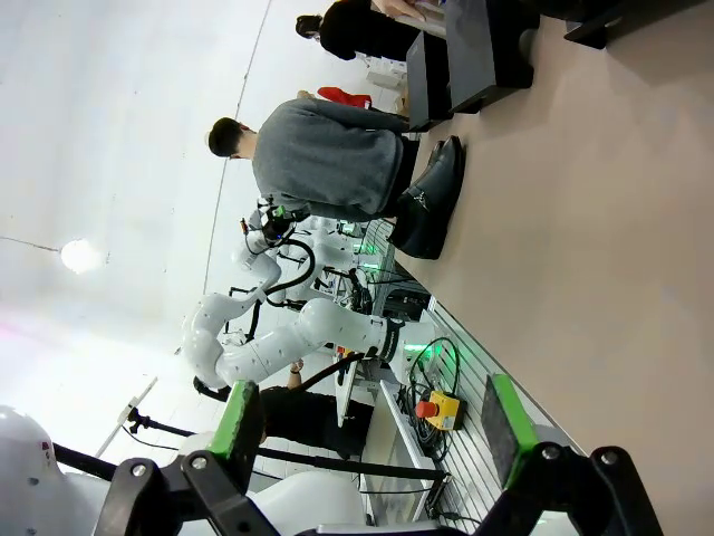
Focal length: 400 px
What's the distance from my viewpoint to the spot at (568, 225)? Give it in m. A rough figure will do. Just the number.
0.4

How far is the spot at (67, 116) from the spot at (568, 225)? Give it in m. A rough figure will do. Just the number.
6.0

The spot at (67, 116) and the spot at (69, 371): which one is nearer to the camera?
spot at (69, 371)

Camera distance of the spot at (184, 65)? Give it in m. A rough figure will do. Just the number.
4.6

